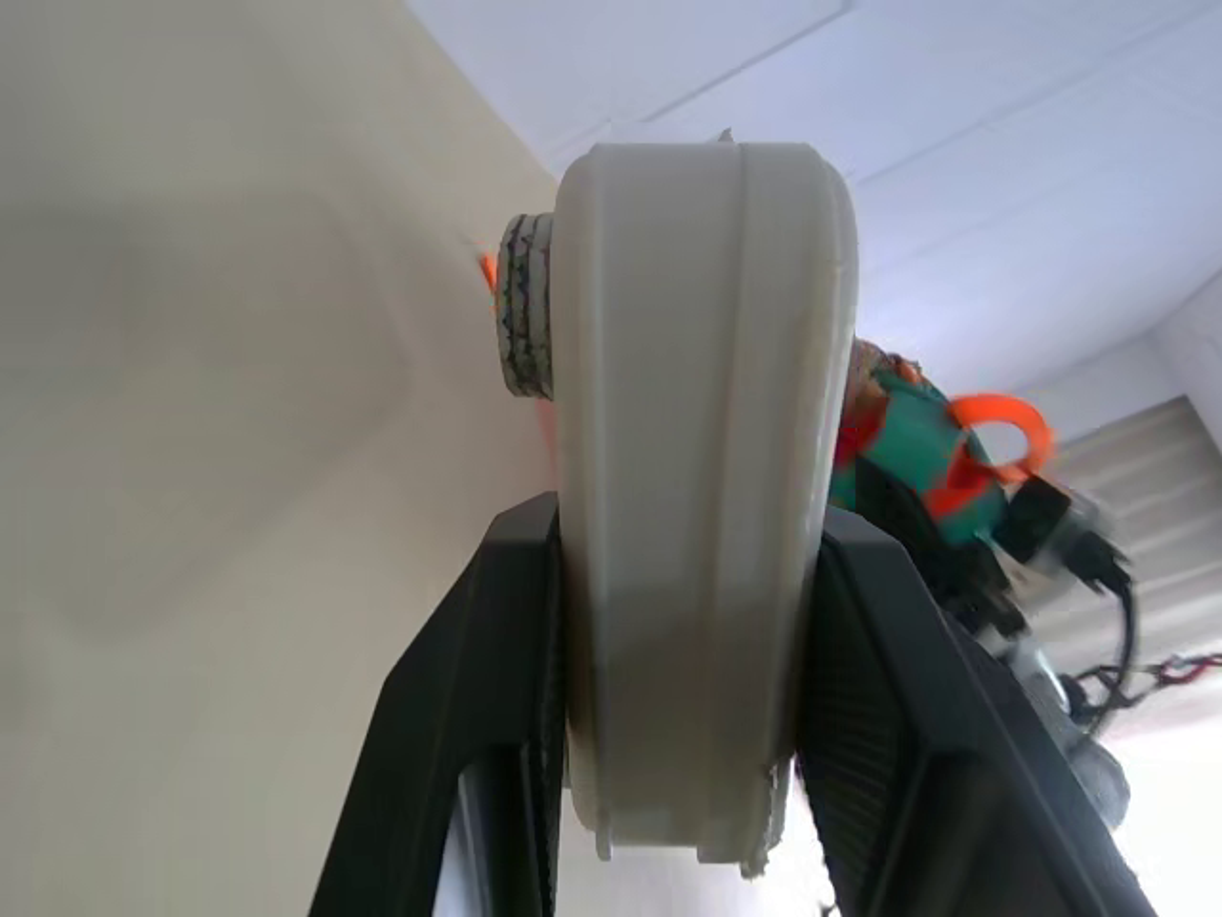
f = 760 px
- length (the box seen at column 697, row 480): 8 cm.
